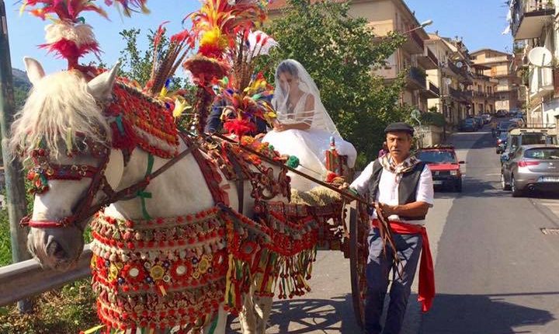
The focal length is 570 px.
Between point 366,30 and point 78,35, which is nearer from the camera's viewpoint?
point 78,35

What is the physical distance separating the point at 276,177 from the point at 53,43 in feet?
7.13

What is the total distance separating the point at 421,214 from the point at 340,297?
2.15 m

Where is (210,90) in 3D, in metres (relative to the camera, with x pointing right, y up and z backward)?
(-0.47, 0.52, -3.86)

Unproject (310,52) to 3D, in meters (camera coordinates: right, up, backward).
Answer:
(0.94, 3.41, -16.88)

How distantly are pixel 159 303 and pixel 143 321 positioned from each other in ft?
0.45

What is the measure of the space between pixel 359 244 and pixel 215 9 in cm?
257

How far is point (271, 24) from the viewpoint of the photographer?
17.3 m

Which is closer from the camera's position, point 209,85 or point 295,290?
point 209,85

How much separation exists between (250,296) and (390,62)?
3723 cm

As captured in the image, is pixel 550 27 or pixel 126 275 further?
pixel 550 27

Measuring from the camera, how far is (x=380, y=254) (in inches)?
188

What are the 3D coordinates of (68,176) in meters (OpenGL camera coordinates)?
(-0.92, -0.04, -2.47)

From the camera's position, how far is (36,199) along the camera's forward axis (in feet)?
8.22

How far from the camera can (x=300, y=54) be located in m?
16.8

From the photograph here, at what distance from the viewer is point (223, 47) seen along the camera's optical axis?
13.1 ft

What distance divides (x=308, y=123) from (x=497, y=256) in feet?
15.8

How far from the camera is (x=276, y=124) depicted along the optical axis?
5371mm

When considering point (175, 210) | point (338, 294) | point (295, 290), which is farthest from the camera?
point (338, 294)

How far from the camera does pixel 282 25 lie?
56.8 feet

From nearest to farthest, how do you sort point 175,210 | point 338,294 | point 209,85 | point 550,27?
point 175,210, point 209,85, point 338,294, point 550,27

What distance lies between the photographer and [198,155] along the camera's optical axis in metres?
3.40

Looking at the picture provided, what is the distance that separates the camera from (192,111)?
4.05m
